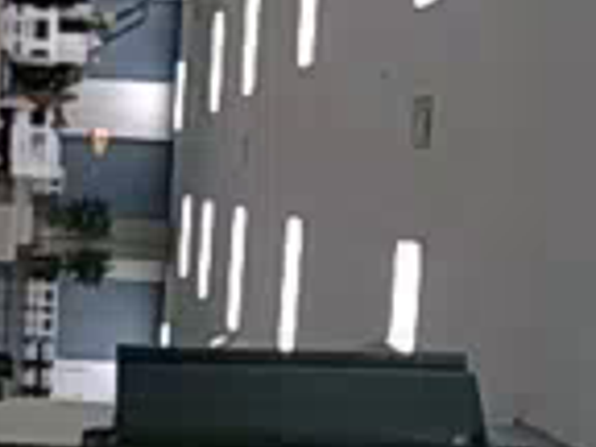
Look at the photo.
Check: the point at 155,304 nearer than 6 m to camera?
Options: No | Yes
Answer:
No
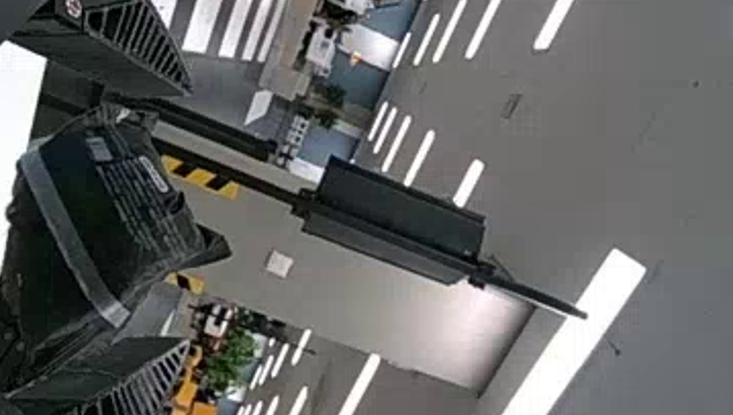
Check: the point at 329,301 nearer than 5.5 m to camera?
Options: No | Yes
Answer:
Yes
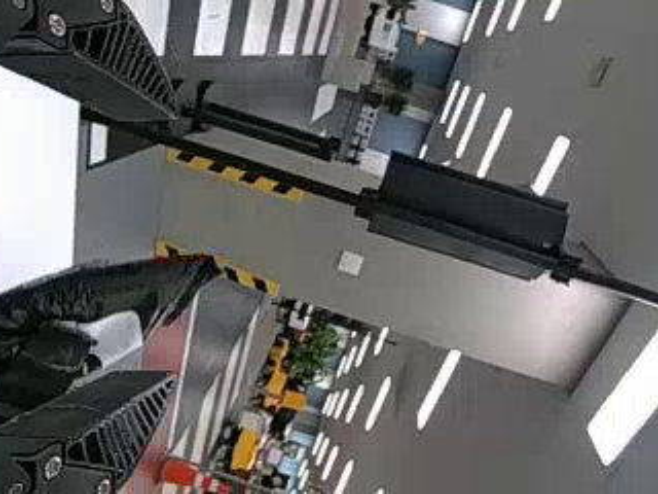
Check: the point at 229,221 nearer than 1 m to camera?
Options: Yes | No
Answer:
No
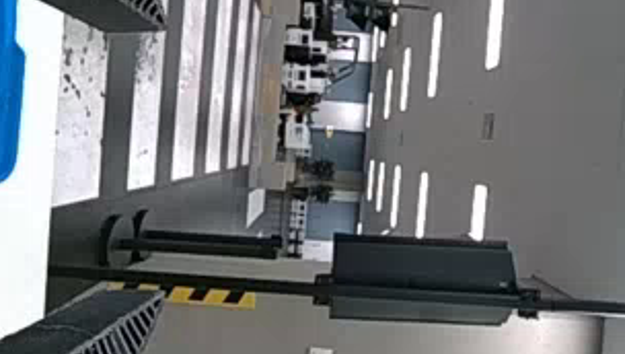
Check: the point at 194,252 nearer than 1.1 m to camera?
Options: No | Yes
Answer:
No
